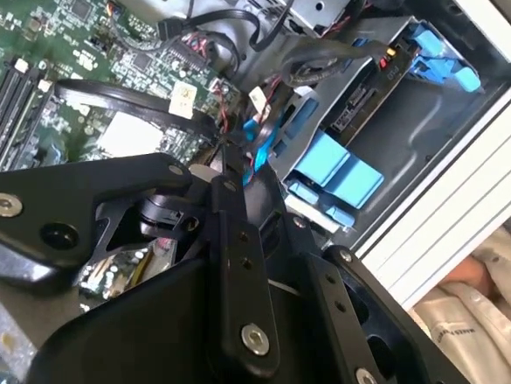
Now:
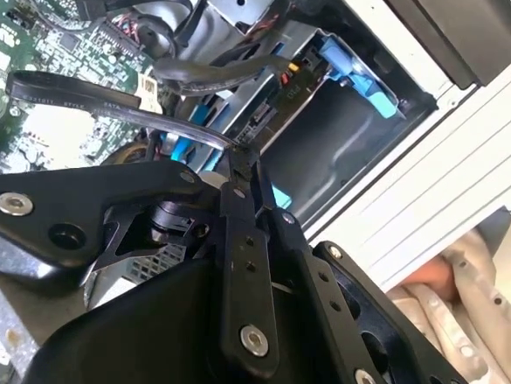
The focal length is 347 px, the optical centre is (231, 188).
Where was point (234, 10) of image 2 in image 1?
[313, 14]
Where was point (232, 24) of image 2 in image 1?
[311, 28]
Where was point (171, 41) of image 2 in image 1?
[234, 54]
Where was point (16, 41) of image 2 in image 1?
[94, 65]
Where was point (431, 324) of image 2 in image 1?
[477, 320]
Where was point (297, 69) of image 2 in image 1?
[394, 53]
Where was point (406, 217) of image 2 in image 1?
[449, 208]
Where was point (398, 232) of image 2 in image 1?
[443, 223]
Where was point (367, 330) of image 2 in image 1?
on the gripper
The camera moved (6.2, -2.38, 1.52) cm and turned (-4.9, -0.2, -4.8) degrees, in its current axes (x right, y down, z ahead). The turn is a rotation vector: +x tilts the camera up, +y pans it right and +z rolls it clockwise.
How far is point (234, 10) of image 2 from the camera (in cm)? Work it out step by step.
In image 1: (313, 14)
Lens distortion: small
Corrected for the turn = (313, 14) rotated by (4.9, 0.2, 4.8) degrees = (334, -17)
Disparity in x = 334 - 234 = 100 px
Pixels from centre = 334 - 231 = 103 px
Depth = (focal length × move right - pixels from centre × move ahead) / disparity = (347 × 6.2 - 103 × 1.52) / 100 = (2151.4 - 156.56) / 100 = 1994.84 / 100 = 19.9 cm
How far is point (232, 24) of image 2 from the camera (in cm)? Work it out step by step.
In image 1: (311, 28)
Lens distortion: small
Corrected for the turn = (311, 28) rotated by (4.9, 0.2, 4.8) degrees = (331, -2)
Disparity in x = 331 - 232 = 99 px
Pixels from centre = 331 - 231 = 100 px
Depth = (focal length × move right - pixels from centre × move ahead) / disparity = (347 × 6.2 - 100 × 1.52) / 99 = (2151.4 - 152) / 99 = 1999.4 / 99 = 20.2 cm
